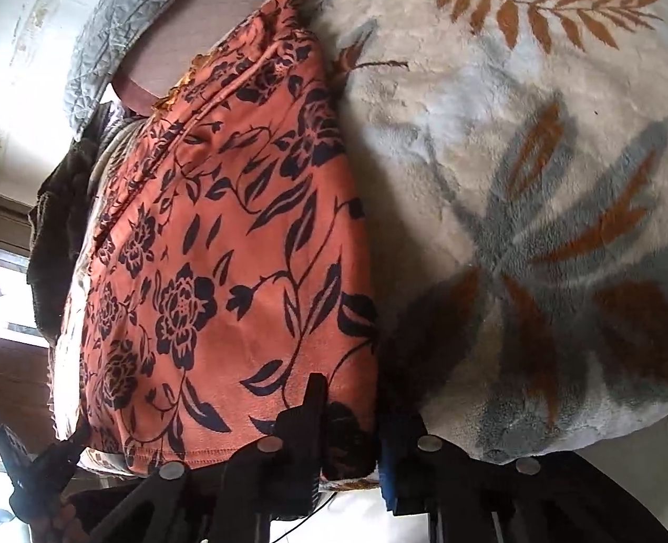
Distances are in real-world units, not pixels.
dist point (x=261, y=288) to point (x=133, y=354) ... 6.6 in
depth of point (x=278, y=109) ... 8.1 in
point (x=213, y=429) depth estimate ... 6.2 in
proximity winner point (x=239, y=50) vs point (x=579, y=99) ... point (x=579, y=99)
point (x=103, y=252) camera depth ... 14.5 in
